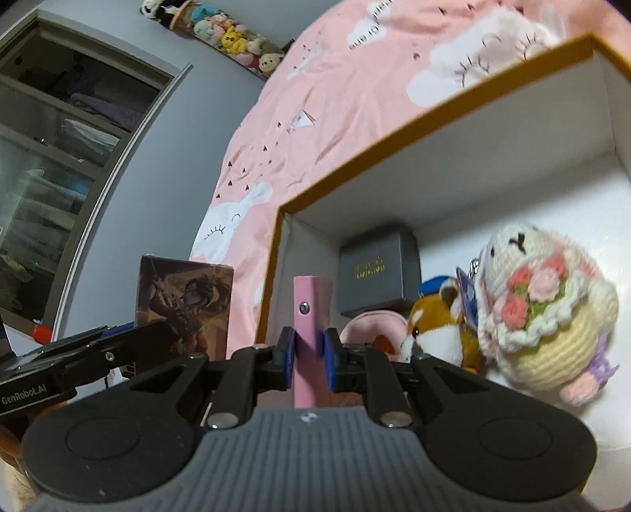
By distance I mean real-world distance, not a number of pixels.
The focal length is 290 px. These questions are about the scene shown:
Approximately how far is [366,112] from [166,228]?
1.25m

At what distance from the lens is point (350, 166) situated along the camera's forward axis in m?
0.21

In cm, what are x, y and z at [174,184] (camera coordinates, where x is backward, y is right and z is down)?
(-138.7, -71.5, -42.3)

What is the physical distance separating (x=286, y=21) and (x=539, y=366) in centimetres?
222.3

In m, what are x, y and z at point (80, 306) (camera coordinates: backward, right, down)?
(-1.015, -1.037, 0.184)

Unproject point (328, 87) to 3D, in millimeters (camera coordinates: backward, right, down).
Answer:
(-505, 33, -349)

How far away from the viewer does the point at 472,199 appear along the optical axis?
0.22m

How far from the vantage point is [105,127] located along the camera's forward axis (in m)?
1.48

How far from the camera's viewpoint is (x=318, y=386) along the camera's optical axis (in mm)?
132

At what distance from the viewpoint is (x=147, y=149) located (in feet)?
4.29

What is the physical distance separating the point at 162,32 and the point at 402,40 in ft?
6.39

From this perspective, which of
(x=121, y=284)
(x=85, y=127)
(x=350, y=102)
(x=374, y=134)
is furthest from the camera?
(x=85, y=127)

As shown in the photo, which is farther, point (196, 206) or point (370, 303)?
point (196, 206)

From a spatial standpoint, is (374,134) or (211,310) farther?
(374,134)

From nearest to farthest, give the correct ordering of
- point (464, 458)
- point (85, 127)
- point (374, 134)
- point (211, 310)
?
1. point (464, 458)
2. point (211, 310)
3. point (374, 134)
4. point (85, 127)

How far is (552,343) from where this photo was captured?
0.10 m

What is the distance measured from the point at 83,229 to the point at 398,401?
1521 mm

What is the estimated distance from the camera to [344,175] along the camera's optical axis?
0.721 feet

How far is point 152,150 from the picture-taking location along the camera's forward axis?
132.3 centimetres

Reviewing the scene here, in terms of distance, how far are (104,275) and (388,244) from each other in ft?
4.36

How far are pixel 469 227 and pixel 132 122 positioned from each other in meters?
2.33

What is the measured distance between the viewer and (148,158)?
1.30m

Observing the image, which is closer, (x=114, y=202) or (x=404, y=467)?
(x=404, y=467)
